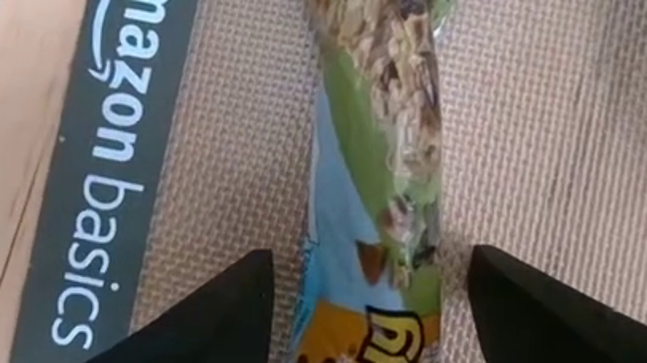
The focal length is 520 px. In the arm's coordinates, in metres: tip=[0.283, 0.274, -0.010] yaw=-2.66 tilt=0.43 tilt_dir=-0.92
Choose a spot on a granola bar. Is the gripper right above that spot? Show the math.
Granola bar: pixel (383, 195)
Spot straight below the gripper: (375, 267)
Gap right in the picture ≈ 0.001 m
Gap up in the picture ≈ 0.015 m
Picture right, in the arm's axes = (cos(yaw), sin(yaw)) = (cos(-2.66), sin(-2.66)) = (-0.886, -0.463)
Picture up, in the arm's axes = (-sin(yaw), cos(yaw)) = (0.463, -0.886)
Move = gap right × picture right + gap up × picture up = 0.001 × (-0.886, -0.463) + 0.015 × (0.463, -0.886) = (0.006, -0.014) m
Goal = tip + move = (0.283, 0.274) + (0.006, -0.014) = (0.289, 0.260) m
Length of the move = √(0.006² + (-0.014)²) = 0.015 m
Lined up (within 0.02 m)? 0.015 < 0.02, so yes
